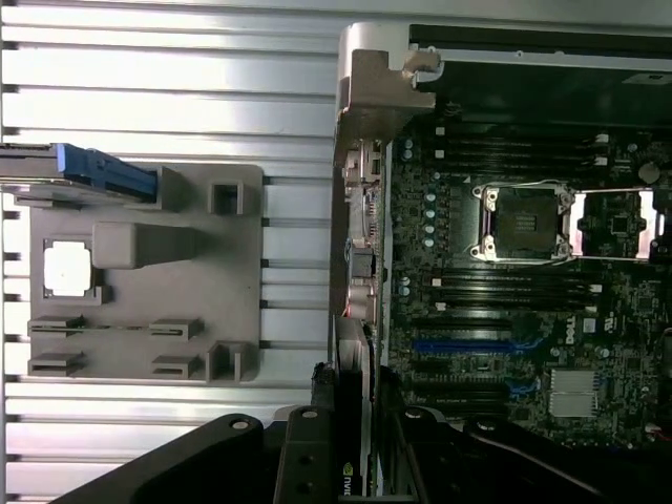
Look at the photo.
Q1. i wonder if the CPU socket is wider than 4 cm
True or false?
A1. true

Q2. What distance is the motherboard from the camera at? No need to be exact.
A2. 38 cm

Q3. What's the range from the camera to the CPU socket? No need to be exact.
A3. 38 cm

